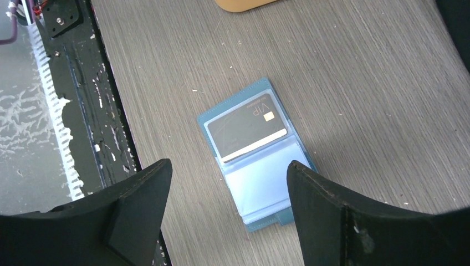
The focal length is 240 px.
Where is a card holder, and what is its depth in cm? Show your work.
Location: (249, 130)
Edges: (229, 98), (292, 221)
Apparent span = sqrt((292 - 229)^2 + (221 - 98)^2) = 138 px
Physical span: about 16.0 cm
Distance = focal length * physical span / apparent span = 240 * 16.0 / 138 = 27.8 cm
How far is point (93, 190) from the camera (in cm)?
35.9
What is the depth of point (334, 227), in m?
0.08
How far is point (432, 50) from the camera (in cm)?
24.6
